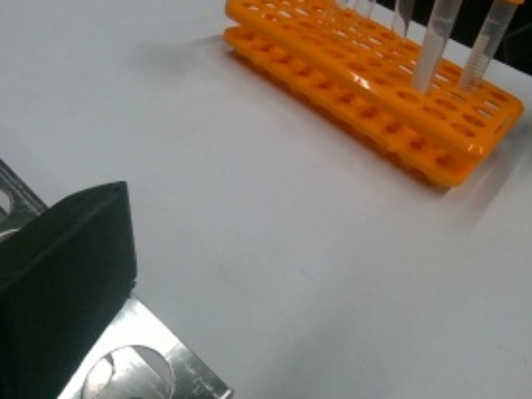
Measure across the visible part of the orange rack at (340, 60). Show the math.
True size ~ 23.7 cm
Opposite edges: (226, 6), (491, 149)
Size in the image = sqrt((491 - 226)**2 + (149 - 6)**2) = 301 px
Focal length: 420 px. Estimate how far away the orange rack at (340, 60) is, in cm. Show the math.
Distance from the camera = focal length * true size / size in the image = 420 * 23.7 / 301 = 33.1 cm
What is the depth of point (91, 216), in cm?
7.1
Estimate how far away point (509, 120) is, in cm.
31.9
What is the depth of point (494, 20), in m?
0.307
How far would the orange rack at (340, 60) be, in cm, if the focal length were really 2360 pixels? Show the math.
Distance from the camera = focal length * true size / size in the image = 2360 * 23.7 / 301 = 185.8 cm
